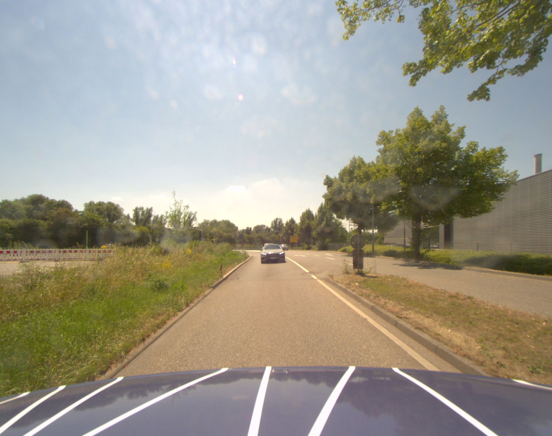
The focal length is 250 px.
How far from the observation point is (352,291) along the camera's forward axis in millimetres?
7161

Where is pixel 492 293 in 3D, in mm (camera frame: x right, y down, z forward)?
(6253, 2192, 7140)

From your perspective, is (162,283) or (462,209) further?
(462,209)

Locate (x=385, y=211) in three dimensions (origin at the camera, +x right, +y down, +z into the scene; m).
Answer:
(8.68, -0.43, 20.06)

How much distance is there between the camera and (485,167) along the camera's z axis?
13.5 meters

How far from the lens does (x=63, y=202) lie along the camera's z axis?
254 ft

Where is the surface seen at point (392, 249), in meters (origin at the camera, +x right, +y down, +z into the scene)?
(13.37, 3.71, 28.53)

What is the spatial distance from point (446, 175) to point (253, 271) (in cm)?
1181

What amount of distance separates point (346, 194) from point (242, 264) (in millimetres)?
13023

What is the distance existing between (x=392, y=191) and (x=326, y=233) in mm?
27701

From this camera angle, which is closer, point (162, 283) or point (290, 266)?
point (162, 283)

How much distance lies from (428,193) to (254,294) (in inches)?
489

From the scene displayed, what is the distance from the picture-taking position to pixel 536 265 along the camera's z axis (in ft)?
41.3

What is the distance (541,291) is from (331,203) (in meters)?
20.0

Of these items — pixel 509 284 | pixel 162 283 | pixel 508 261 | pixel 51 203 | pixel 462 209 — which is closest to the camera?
pixel 162 283

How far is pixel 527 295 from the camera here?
684cm

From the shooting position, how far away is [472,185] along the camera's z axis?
13108 millimetres

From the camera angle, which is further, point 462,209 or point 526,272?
point 462,209

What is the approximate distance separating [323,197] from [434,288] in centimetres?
2039

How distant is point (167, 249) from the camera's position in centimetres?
2306

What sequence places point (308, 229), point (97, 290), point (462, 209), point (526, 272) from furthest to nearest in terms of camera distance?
point (308, 229), point (462, 209), point (526, 272), point (97, 290)

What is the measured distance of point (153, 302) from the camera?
5.65 metres

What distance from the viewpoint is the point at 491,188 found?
43.0ft
